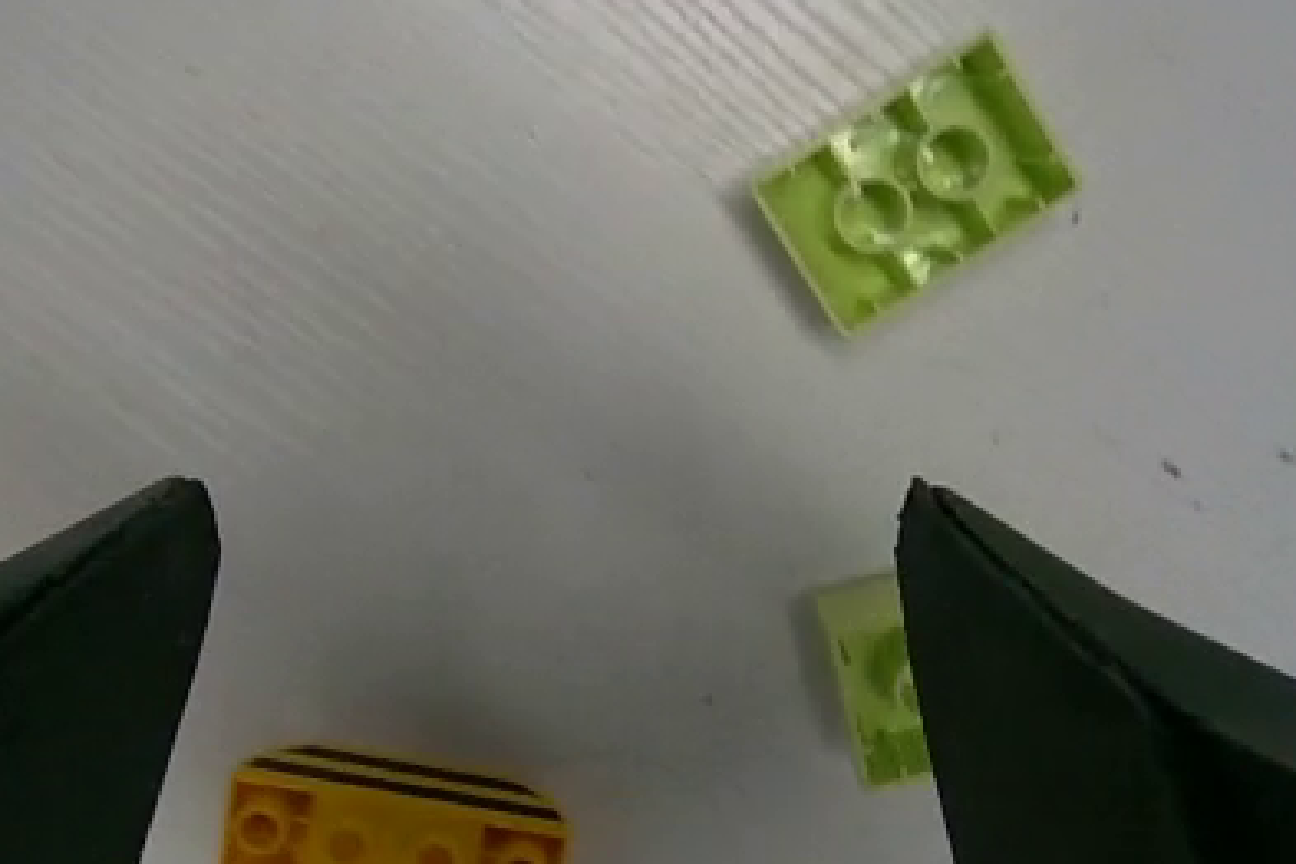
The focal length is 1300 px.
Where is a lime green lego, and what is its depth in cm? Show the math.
Position in the image: (948, 166)
Opposite edges: (797, 262), (1030, 112)
Size in the image = sqrt((1030 - 797)**2 + (262 - 112)**2) = 277 px
Actual size ~ 4.5 cm
Distance from the camera = focal length * actual size / size in the image = 1300 * 4.5 / 277 = 21.1 cm
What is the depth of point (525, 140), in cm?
23.5
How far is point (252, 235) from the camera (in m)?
0.237
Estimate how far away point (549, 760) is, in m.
0.253
